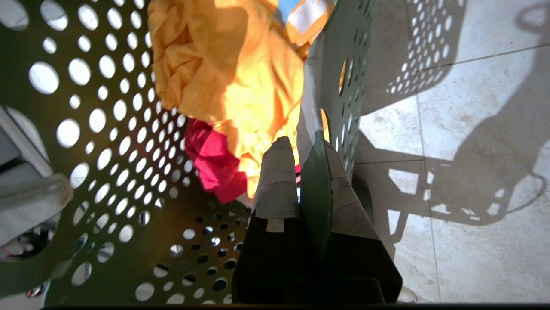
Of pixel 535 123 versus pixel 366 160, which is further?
pixel 366 160

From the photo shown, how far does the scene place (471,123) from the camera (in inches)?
20.64

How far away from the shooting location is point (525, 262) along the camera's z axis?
24.50 inches

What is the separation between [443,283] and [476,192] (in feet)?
1.053

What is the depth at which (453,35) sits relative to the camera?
0.466 meters

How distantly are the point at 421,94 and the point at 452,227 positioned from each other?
34.3 cm

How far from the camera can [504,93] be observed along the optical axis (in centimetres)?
47.5

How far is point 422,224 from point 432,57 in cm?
40.9

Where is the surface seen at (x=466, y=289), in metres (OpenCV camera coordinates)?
(0.508, 0.349, 0.735)

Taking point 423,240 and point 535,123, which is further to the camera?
point 423,240

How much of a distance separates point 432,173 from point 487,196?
117 mm

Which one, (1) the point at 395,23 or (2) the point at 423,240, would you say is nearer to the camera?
(1) the point at 395,23

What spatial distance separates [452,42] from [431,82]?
0.074 meters

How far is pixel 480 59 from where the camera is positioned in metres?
0.465

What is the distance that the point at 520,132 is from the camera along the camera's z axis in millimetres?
495

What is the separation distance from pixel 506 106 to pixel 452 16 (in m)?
0.184

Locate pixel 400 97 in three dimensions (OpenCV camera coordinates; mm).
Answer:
(251, -121, 559)

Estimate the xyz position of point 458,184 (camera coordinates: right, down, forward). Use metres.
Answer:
(0.396, 0.056, 0.598)

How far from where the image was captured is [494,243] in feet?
2.067

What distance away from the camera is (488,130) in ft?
1.695

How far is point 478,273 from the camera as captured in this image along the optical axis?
2.271ft
